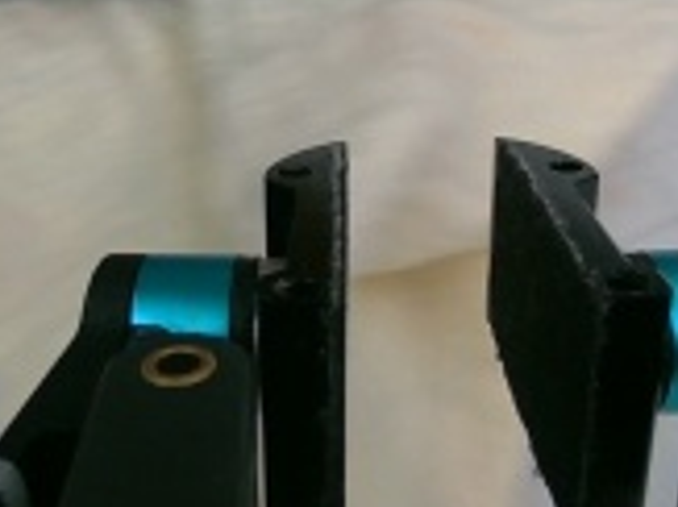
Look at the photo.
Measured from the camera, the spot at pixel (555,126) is 22.0 cm away.
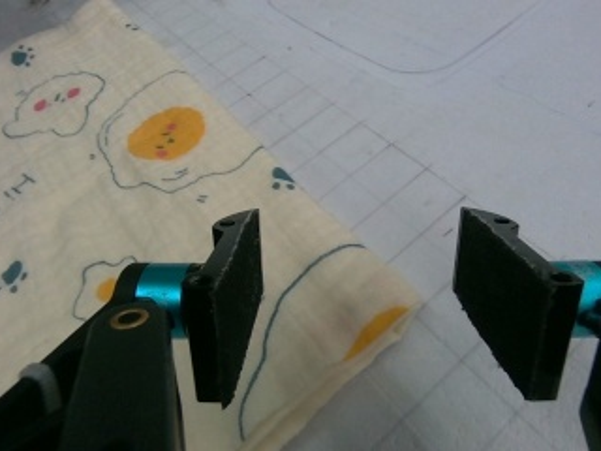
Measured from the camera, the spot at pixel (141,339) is 6.1 cm away.
